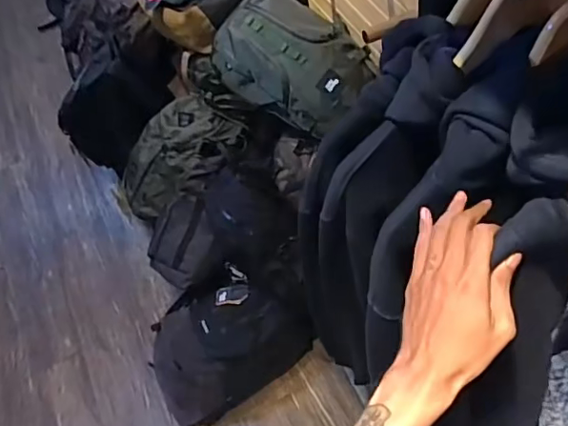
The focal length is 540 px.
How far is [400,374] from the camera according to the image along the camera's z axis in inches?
16.31

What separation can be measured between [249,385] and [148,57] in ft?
4.18

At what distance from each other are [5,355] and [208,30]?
1165 millimetres

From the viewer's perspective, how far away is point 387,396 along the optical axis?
1.335ft

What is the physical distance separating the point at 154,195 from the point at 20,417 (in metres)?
0.74

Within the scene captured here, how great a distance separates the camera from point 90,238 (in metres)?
1.91

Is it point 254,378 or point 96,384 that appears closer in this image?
point 254,378

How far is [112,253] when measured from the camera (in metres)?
1.86

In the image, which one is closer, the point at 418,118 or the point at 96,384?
the point at 418,118

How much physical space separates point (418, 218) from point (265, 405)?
1.15m

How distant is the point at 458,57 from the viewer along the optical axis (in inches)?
18.94

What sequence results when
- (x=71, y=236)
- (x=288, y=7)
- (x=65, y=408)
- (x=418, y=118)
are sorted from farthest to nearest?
1. (x=71, y=236)
2. (x=65, y=408)
3. (x=288, y=7)
4. (x=418, y=118)

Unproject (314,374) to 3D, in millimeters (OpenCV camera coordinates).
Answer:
(93, 460, 1522)

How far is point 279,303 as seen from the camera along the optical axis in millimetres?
1363

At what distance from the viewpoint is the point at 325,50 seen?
4.442 feet

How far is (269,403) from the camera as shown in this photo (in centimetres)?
149.1

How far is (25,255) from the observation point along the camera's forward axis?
6.293 feet

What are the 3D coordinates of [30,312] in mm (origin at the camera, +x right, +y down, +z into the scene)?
(-795, 315, 1792)

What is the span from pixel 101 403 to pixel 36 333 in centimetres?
32.7

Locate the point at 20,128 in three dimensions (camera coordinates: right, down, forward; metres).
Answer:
(-1.046, -0.340, 2.283)

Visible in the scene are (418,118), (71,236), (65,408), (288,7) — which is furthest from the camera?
(71,236)

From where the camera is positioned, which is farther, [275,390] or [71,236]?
[71,236]

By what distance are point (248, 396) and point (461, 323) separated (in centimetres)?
118.8
